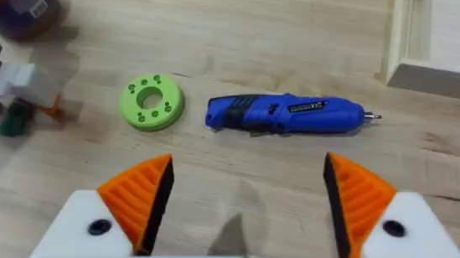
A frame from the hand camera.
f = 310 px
Operator: How far back from the lens is the blue screwdriver near <286, 113>? Use centimeters. Just the number.
Robot: 38.7
Operator: Can u tell how long the blue screwdriver near <286, 113> is
Use centimeters. Just the number.
Robot: 22.7
Operator: What gripper opening do I need for the blue screwdriver near <286, 113>? Use centimeters. Just the number.
Robot: 5.0
